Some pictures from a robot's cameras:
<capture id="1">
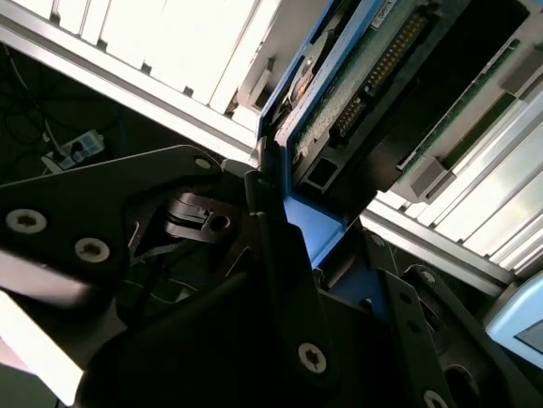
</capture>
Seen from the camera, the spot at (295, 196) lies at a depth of 5 inches.
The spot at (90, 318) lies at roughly 3 inches from the camera.
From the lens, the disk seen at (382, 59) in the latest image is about 4 inches away.
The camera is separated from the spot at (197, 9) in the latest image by 12 inches.
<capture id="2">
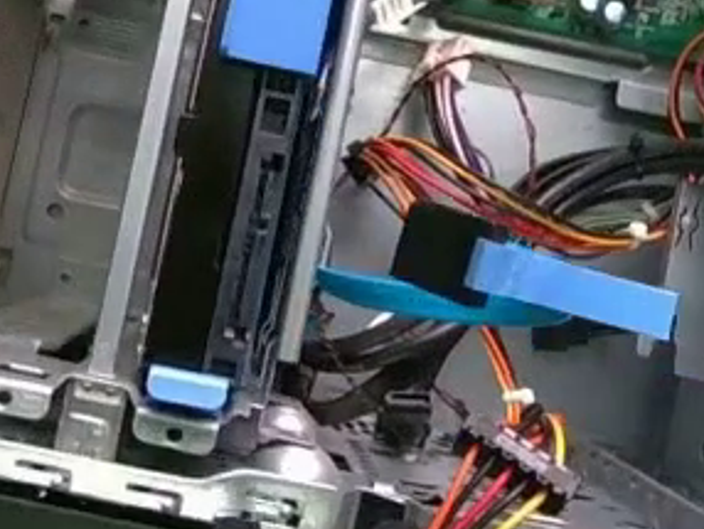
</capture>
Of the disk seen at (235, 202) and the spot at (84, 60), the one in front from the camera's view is the disk seen at (235, 202).
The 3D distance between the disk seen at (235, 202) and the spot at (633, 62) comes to 8 inches.
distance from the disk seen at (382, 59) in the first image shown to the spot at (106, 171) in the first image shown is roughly 3 inches
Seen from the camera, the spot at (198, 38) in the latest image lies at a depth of 8 inches.
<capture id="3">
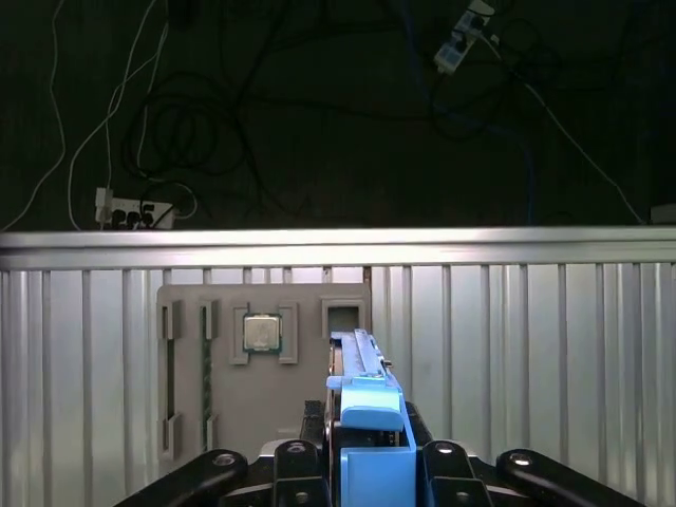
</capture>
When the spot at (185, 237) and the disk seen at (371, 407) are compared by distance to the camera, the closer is the disk seen at (371, 407).
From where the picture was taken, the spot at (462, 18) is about 49 inches away.
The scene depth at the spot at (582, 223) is 50 inches.
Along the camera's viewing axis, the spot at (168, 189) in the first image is 4 inches out.
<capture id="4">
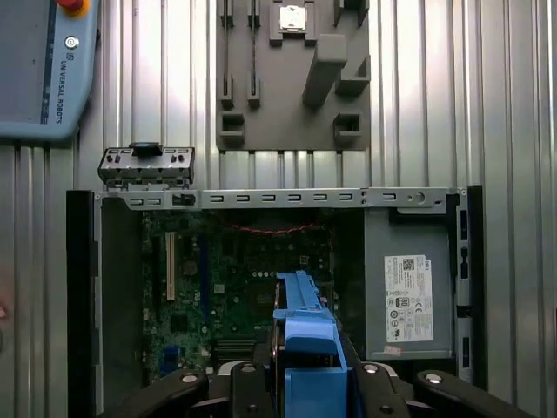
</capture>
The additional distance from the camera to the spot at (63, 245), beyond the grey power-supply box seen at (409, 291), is 6 inches.
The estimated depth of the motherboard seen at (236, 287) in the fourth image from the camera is 17 inches.
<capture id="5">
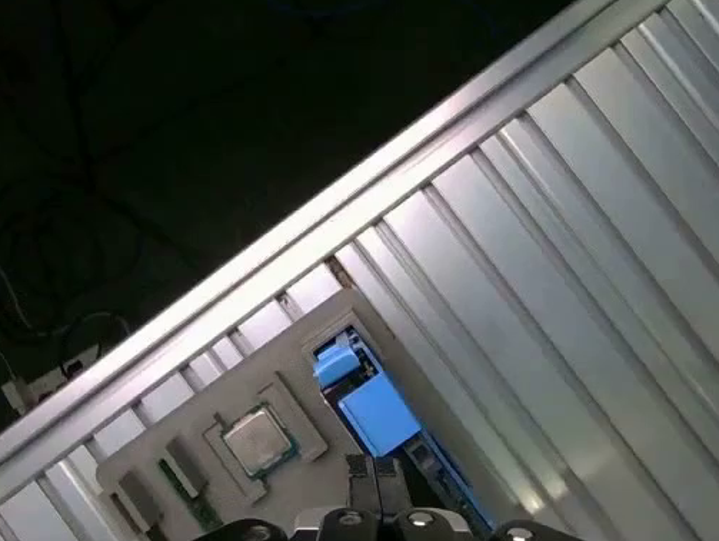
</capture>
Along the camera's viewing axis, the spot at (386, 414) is 8 inches out.
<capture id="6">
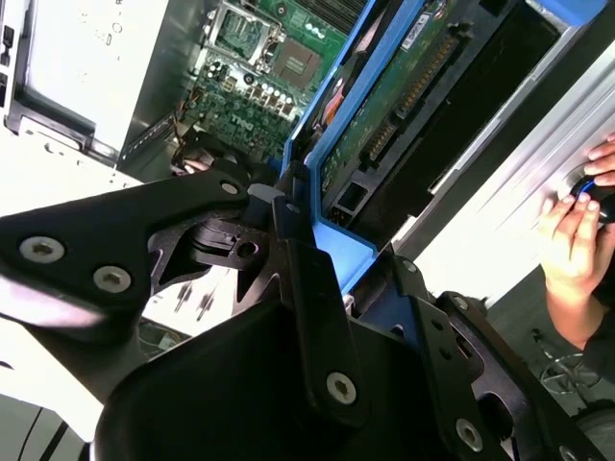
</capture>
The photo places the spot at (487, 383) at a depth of 4 inches.
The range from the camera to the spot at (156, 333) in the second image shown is 8 inches.
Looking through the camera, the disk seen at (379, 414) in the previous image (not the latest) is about 8 inches away.
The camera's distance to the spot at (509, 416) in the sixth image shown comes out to 4 inches.
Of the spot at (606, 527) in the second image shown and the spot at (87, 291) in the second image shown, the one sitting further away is the spot at (87, 291) in the second image shown.
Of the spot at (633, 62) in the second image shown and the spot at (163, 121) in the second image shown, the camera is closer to the spot at (163, 121) in the second image shown.
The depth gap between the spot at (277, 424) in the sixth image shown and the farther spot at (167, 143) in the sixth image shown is 14 inches.
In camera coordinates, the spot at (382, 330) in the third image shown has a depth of 17 inches.
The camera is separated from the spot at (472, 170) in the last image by 11 inches.
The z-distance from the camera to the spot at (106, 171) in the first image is 3 inches.
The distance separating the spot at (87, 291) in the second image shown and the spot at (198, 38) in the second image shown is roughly 7 inches.
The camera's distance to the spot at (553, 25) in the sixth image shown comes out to 4 inches.
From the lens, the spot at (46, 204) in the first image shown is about 3 inches away.
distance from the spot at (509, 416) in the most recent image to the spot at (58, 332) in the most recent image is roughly 4 inches
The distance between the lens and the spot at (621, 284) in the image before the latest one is 15 inches.
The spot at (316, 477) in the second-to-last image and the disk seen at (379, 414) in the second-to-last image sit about 7 inches from each other.
